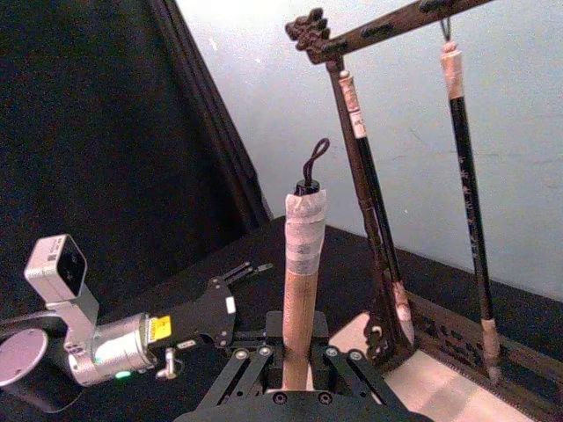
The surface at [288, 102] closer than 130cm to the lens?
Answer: yes
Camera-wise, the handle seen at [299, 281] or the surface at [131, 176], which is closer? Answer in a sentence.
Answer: Depth-wise, of the handle seen at [299, 281] and the surface at [131, 176], the nearer is the handle seen at [299, 281].
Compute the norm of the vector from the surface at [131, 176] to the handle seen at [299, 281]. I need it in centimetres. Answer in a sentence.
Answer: The direct distance between the surface at [131, 176] and the handle seen at [299, 281] works out to 82.5cm.
